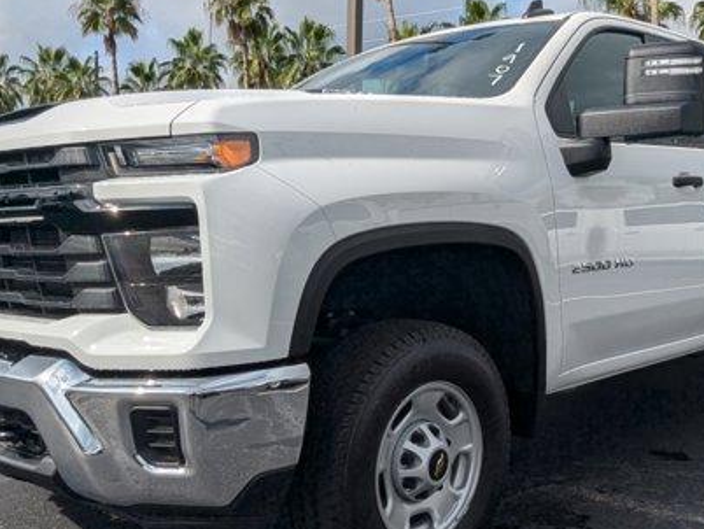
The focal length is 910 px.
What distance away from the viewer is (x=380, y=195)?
8.45ft

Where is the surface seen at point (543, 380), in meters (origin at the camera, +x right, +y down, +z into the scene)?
(0.68, 0.41, 3.19)

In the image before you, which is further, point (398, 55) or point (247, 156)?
point (398, 55)

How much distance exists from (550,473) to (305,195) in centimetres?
222

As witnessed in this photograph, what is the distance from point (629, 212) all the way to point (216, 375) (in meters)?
1.90

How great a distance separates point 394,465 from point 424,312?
602mm

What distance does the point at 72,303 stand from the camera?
248 centimetres

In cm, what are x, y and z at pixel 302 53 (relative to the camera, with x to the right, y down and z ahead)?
(-212, -904, 3897)

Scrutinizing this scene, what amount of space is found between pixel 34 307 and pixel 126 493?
64cm

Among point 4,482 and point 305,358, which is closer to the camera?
point 305,358

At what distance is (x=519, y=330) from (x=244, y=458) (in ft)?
4.06

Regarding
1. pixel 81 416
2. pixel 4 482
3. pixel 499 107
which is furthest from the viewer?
pixel 4 482

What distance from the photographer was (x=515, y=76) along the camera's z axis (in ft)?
10.9

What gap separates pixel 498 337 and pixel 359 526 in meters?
0.98

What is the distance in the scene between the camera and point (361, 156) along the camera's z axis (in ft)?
8.50

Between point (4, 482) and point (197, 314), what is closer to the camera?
point (197, 314)

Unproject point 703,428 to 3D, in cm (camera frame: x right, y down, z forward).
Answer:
(187, 87, 477)

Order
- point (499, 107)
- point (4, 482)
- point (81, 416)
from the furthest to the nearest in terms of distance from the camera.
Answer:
point (4, 482)
point (499, 107)
point (81, 416)

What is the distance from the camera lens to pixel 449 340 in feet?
9.13

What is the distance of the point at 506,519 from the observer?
346 cm

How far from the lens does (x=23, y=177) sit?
265 centimetres

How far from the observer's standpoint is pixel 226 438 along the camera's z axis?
2.28 meters

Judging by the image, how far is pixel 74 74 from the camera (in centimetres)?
5262
